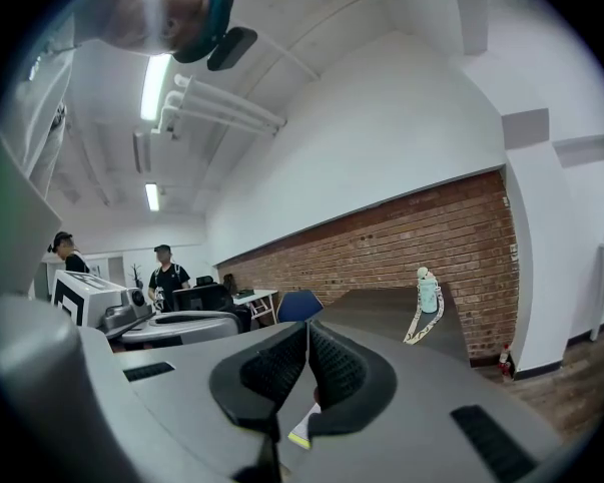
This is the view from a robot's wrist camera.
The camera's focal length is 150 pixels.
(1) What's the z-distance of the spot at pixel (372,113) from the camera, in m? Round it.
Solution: The camera is 1.17m from the spot at pixel (372,113).
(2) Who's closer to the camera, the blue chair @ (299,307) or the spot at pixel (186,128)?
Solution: The blue chair @ (299,307), it seems.
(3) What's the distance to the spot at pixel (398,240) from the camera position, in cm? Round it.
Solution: Approximately 128cm.
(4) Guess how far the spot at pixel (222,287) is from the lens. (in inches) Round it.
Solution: Depth: 39in.
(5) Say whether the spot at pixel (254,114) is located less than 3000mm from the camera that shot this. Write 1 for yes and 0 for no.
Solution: 1
